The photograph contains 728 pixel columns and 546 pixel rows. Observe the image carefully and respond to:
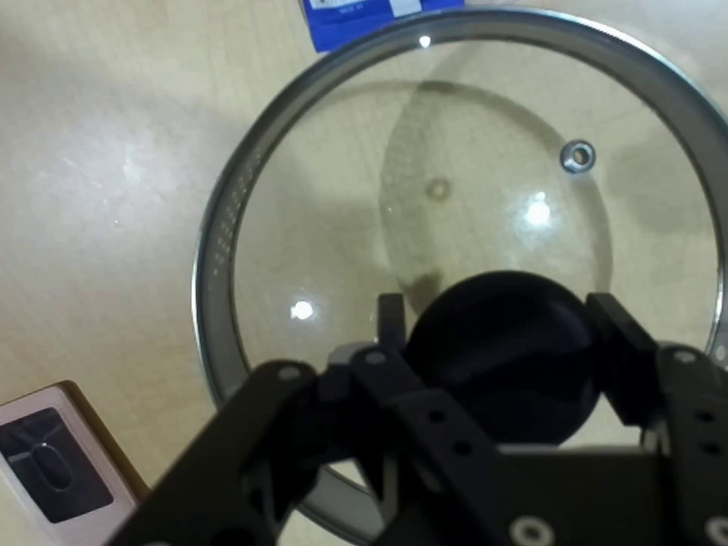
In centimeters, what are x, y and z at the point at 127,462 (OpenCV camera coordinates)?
(-15.3, 12.4, 37.2)

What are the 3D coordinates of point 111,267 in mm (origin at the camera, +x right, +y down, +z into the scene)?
(-143, -3, 326)

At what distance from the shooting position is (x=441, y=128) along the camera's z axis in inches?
10.70

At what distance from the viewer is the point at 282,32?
0.27 m

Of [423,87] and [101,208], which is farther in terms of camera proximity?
[101,208]

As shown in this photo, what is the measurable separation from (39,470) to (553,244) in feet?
1.15

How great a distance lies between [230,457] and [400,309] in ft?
0.23

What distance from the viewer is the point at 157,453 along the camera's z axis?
368 millimetres

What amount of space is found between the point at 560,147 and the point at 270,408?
214mm

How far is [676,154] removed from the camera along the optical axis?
0.26m

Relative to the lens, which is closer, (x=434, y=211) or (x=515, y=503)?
(x=515, y=503)

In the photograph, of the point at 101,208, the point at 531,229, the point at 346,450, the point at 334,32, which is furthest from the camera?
the point at 101,208

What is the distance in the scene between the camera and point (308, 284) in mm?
311

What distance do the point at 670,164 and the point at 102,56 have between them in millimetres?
284

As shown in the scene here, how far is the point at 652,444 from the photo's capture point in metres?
0.11

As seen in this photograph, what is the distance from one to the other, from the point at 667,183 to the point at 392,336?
7.83 inches

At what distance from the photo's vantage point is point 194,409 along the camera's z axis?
35.2 cm

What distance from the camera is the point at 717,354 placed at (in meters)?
0.21

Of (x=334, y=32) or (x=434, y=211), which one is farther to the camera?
(x=434, y=211)

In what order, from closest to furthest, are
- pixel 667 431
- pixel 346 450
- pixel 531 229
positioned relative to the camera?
pixel 667 431, pixel 346 450, pixel 531 229

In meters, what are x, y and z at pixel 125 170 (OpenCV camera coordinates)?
(-0.126, -0.055, 0.305)

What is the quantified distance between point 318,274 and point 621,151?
167mm

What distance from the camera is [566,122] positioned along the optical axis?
262 millimetres
